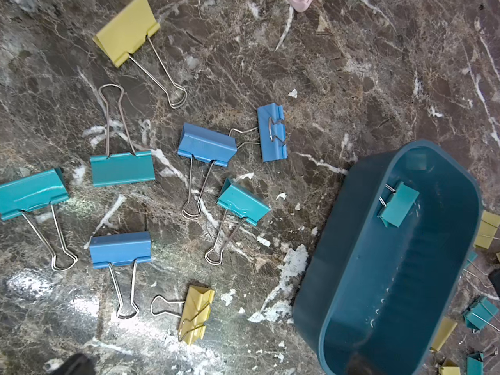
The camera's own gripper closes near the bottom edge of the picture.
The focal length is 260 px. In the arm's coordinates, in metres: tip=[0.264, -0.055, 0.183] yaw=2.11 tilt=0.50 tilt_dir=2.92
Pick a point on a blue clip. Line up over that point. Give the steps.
Blue clip: at (270, 118)
Where the gripper would land: (154, 255)
Gap right in the image ~ 0.111 m
Gap up in the image ~ 0.123 m
Image right, in the arm's axes = (cos(yaw), sin(yaw)) = (cos(2.11), sin(2.11)) = (-0.513, 0.858)
Image up, in the arm's axes = (-sin(yaw), cos(yaw)) = (-0.858, -0.513)
Move = gap right * image right + gap up * image up = 0.111 * (-0.513, 0.858) + 0.123 * (-0.858, -0.513) = (-0.162, 0.032) m
New position = tip + move = (0.264, -0.055) + (-0.162, 0.032) = (0.102, -0.023) m
Length of the move = sqrt((-0.162)**2 + 0.032**2) = 0.165 m
Lined up to begin with (within 0.02 m)? 0.165 >= 0.02, so no
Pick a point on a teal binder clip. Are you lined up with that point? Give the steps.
Teal binder clip: at (36, 191)
Where the gripper would land: (154, 255)
Gap right in the image ~ -0.090 m
Gap up in the image ~ 0.058 m
Image right, in the arm's axes = (cos(yaw), sin(yaw)) = (cos(2.11), sin(2.11)) = (-0.513, 0.858)
Image up, in the arm's axes = (-sin(yaw), cos(yaw)) = (-0.858, -0.513)
Move = gap right * image right + gap up * image up = -0.090 * (-0.513, 0.858) + 0.058 * (-0.858, -0.513) = (-0.004, -0.107) m
New position = tip + move = (0.264, -0.055) + (-0.004, -0.107) = (0.260, -0.162) m
Length of the move = sqrt((-0.004)**2 + (-0.107)**2) = 0.107 m
Lined up (within 0.02 m)? 0.107 >= 0.02, so no
